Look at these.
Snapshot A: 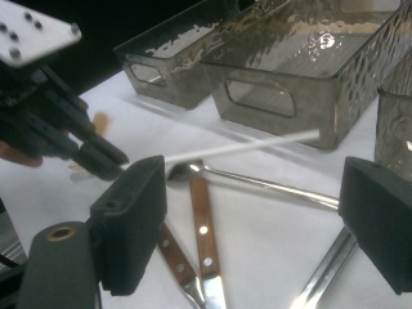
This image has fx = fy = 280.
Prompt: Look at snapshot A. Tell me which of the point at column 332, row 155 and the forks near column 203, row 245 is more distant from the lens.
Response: Looks like the point at column 332, row 155.

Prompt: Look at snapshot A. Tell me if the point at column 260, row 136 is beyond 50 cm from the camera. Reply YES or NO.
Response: NO

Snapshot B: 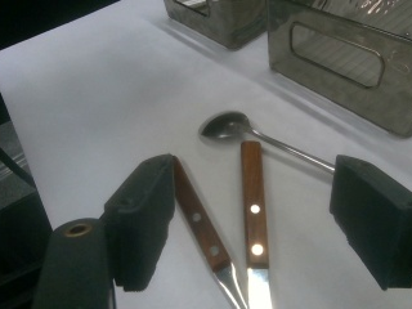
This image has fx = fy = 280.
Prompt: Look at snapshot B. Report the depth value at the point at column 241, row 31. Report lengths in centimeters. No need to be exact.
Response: About 31 cm.

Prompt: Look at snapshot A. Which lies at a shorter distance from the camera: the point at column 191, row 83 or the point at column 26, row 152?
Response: Should be the point at column 26, row 152.

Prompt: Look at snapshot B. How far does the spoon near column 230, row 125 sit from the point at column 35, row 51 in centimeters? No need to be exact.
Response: Somewhere around 34 cm.

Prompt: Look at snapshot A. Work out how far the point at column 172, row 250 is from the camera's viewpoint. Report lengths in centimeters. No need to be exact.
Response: Maybe 22 cm.

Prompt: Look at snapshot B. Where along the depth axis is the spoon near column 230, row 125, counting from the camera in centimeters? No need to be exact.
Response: Roughly 24 cm from the viewpoint.

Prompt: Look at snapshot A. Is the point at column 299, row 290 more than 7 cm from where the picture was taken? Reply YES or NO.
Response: YES

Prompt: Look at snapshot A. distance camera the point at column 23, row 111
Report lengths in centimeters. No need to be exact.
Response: Roughly 22 cm.

